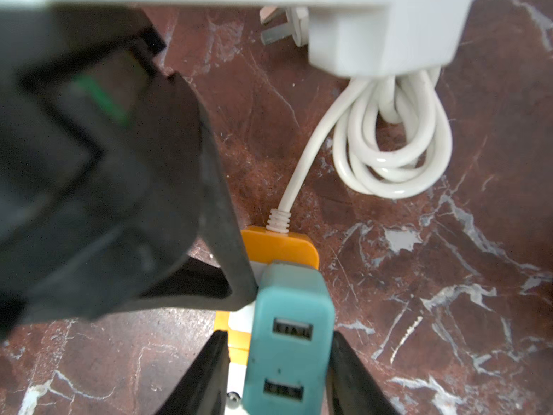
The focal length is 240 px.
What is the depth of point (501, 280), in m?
0.14
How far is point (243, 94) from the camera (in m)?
0.16
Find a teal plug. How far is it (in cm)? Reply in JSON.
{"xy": [293, 325], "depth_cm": 7.6}
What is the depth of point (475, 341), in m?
0.14
